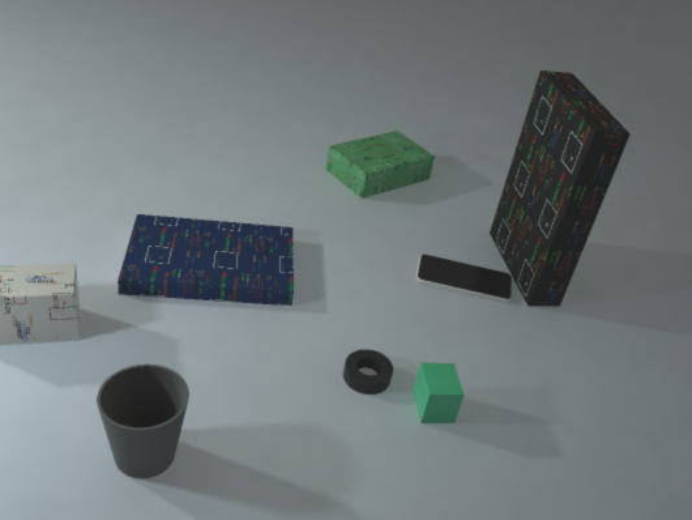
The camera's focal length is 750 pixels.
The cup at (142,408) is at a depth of 0.83 metres.
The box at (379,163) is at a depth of 1.33 metres.
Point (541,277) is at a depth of 1.11 metres.
